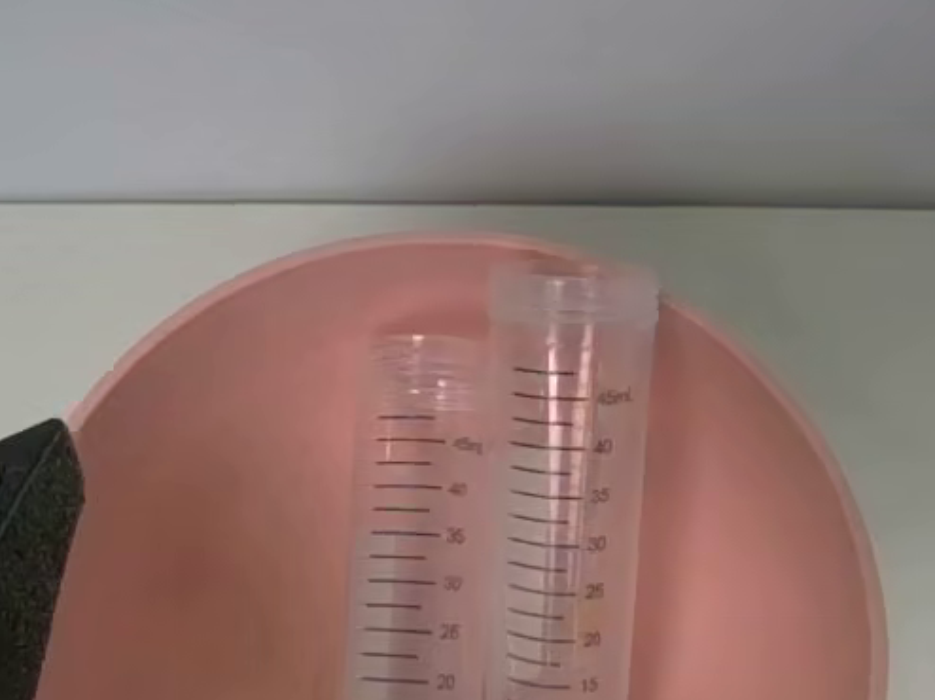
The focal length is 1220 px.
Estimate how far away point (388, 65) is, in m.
0.286
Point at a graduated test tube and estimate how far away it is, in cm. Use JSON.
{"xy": [413, 642], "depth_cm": 23.8}
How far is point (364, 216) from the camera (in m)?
0.328
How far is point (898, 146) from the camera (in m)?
0.315
